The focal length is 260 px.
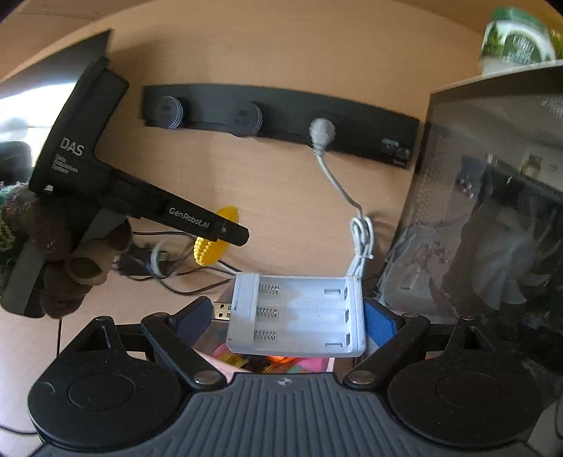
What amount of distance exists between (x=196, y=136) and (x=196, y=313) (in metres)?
0.42

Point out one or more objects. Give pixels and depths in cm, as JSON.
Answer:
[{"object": "white USB battery charger", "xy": [299, 313], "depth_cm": 11.3}]

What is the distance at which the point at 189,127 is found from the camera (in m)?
0.43

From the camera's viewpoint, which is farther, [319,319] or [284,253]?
[284,253]

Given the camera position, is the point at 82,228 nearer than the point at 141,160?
Yes

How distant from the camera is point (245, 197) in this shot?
47.4 centimetres

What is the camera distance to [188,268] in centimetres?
53.4

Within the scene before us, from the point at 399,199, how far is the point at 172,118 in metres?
0.43

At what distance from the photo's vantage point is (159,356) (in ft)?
0.21

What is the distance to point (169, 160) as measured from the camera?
1.544ft

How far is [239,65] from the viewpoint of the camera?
0.38 metres

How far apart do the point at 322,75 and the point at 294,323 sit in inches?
15.49

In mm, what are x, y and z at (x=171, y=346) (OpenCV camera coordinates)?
(-33, 33, 65)

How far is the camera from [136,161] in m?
0.48

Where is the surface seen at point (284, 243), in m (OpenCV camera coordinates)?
(-0.003, 0.016, 0.495)

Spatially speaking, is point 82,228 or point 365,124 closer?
point 82,228

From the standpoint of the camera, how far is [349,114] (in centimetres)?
36.6

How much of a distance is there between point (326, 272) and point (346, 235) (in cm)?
8.8
